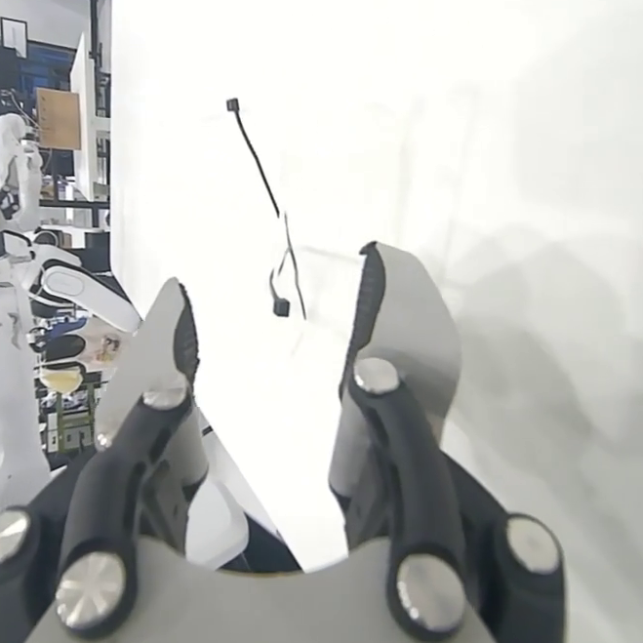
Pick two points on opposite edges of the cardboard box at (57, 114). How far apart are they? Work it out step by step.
Physical size ≈ 23.6 cm
Opposite edges: (57, 90), (59, 148)
Apparent size = √((59 - 57)² + (148 - 90)²) = 58 px
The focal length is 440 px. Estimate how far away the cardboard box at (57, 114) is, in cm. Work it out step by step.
Distance = focal length × physical size / apparent size = 440 × 23.6 / 58 = 179.0 cm
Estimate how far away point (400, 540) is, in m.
0.061
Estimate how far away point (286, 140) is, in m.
0.229
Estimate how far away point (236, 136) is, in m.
0.293
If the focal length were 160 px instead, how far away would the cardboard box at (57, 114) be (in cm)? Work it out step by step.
Distance = focal length × physical size / apparent size = 160 × 23.6 / 58 = 65.1 cm
